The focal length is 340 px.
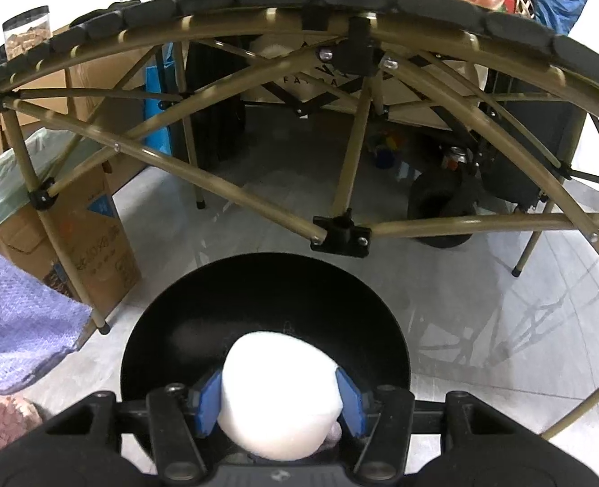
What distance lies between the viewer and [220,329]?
1.109 ft

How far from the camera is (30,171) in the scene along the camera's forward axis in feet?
1.087

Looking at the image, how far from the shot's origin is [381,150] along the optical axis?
1.070 meters

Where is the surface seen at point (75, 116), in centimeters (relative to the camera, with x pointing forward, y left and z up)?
(73.0, 60.4, 38.1)

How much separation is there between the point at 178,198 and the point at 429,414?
3.024ft

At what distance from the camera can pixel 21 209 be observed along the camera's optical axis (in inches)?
13.85

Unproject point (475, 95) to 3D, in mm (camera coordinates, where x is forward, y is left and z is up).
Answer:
(515, -322, 283)

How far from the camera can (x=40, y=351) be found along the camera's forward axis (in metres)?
0.140

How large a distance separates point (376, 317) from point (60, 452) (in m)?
0.258

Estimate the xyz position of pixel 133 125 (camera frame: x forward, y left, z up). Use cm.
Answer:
(93.5, 51.7, 39.6)

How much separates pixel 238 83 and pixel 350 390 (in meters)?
0.210

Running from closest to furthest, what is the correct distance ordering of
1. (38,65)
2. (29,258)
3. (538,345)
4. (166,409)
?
(166,409)
(38,65)
(29,258)
(538,345)

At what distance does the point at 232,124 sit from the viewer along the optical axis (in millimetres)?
807

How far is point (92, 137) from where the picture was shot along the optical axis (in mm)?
260

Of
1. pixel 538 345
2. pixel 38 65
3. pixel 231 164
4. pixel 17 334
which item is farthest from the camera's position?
pixel 231 164

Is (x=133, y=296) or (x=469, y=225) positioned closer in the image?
(x=469, y=225)

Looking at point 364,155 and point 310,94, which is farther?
point 364,155

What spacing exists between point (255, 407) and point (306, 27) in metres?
0.199

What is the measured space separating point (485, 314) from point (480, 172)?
1.000 feet

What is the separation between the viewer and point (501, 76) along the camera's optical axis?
0.511 meters

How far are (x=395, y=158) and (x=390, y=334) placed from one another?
94.9 cm

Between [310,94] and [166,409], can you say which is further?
[310,94]

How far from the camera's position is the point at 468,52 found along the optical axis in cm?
15.2
